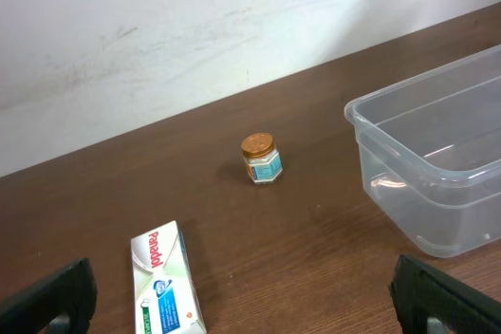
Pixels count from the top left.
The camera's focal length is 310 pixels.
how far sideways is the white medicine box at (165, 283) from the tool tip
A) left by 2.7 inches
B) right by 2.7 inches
A
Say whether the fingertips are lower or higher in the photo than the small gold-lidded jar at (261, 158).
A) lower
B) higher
A
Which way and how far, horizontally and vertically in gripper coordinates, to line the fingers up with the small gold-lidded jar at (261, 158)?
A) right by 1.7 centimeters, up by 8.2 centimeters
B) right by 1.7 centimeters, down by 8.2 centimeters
B
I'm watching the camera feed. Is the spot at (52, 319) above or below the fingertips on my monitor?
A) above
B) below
B
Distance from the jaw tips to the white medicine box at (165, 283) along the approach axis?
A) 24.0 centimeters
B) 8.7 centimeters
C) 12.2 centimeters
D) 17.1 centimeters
C
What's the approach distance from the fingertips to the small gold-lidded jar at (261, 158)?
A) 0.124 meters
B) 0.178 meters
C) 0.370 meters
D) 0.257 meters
D
